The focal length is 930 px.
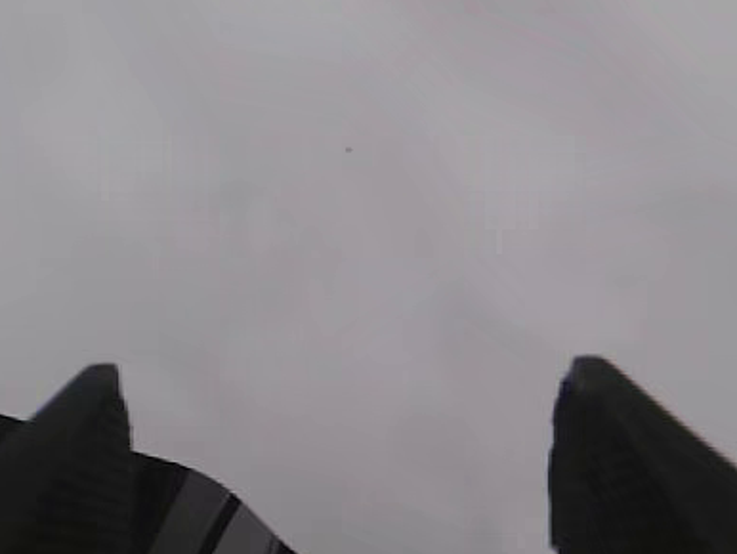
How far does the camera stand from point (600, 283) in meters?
0.288

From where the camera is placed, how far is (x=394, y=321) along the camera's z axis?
0.297m

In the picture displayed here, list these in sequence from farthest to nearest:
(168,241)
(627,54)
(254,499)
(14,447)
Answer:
1. (254,499)
2. (168,241)
3. (627,54)
4. (14,447)

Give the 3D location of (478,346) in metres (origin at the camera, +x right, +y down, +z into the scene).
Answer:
(0.034, 0.022, 0.298)

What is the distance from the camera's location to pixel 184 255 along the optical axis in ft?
0.956

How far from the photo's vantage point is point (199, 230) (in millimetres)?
288

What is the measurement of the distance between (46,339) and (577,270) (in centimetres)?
17.0

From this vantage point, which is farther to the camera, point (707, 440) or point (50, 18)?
point (707, 440)

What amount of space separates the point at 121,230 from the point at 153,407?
0.062m

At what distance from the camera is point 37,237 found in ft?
0.955

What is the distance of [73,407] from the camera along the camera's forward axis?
0.103 m

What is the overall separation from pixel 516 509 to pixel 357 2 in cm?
17.2

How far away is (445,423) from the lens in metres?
0.309

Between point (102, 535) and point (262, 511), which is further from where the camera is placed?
point (262, 511)

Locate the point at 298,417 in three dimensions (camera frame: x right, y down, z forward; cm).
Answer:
(-2.3, 4.6, 31.1)

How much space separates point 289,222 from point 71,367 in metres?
0.089

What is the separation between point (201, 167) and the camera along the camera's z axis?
0.280 m

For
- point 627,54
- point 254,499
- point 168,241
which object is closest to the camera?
point 627,54

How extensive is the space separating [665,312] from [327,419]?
0.112m

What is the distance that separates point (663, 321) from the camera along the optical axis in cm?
29.1

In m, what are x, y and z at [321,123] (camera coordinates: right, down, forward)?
(-0.014, -0.045, 0.274)

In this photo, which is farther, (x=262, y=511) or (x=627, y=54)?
(x=262, y=511)

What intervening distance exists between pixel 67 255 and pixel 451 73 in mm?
132
